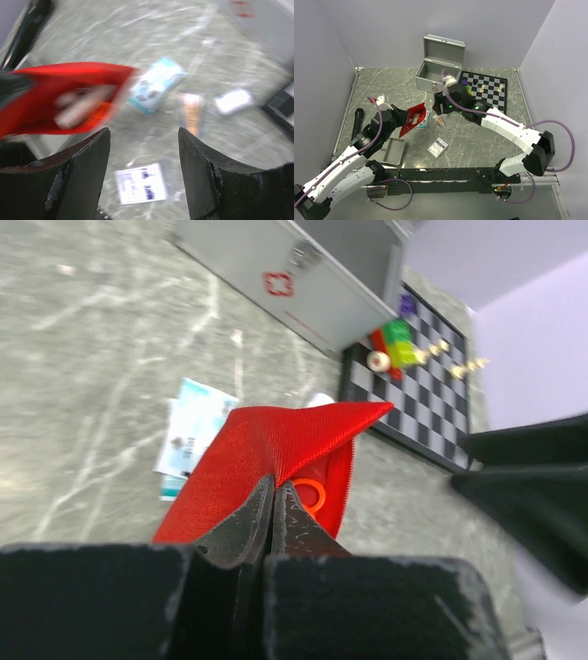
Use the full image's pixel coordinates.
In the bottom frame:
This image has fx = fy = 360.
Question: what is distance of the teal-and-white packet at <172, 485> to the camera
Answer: 33.7 centimetres

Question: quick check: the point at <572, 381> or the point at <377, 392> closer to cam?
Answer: the point at <377, 392>

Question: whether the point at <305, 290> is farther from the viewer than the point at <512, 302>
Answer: no

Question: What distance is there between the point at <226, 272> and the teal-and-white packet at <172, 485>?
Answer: 25.7 centimetres

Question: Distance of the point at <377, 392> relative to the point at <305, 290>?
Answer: 18.6 centimetres

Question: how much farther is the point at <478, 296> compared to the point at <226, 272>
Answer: 39.5 centimetres

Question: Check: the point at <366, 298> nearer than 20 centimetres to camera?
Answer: no

